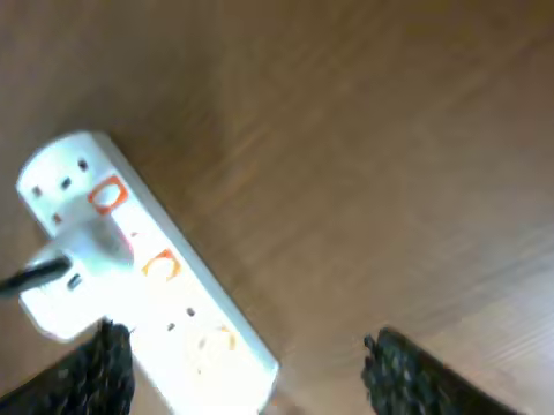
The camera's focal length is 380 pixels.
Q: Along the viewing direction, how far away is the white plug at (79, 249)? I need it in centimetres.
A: About 18.9 centimetres.
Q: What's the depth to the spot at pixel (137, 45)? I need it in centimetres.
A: About 22.9 centimetres.
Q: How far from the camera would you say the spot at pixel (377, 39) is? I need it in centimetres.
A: About 19.4 centimetres.
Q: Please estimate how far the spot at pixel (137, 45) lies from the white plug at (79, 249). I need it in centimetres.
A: About 13.1 centimetres.
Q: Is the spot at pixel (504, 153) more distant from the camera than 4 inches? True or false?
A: True.
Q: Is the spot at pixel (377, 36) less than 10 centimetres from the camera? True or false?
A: False.
